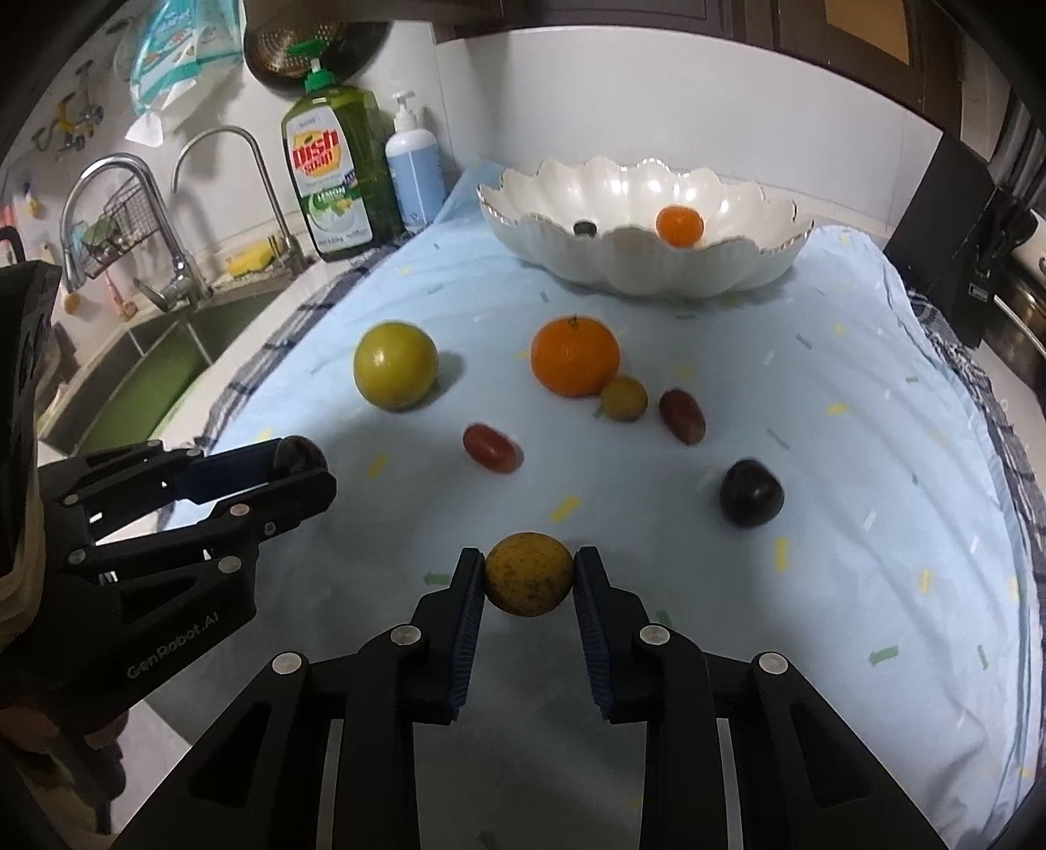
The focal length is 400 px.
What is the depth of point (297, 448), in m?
0.148
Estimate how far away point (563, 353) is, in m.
0.196
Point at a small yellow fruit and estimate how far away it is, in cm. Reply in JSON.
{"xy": [397, 358], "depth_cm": 19.3}
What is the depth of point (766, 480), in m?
0.142
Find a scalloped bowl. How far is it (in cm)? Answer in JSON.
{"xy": [535, 231], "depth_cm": 22.8}
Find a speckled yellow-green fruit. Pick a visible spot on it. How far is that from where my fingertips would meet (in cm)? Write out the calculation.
Where the fingertips would meet: at (532, 561), depth ≈ 12.9 cm
Speckled yellow-green fruit: at (528, 577), depth ≈ 10.6 cm
Forward = object depth − fingertip depth = 10.6 − 12.9 = -2.3 cm
Right of the fingertips ≈ -0.1 cm
Down from the fingertips ≈ -0.2 cm
Total distance = √(forward² + right² + down²) = √((-2.3)² + (-0.1)² + (-0.2)²) = 2.3 cm
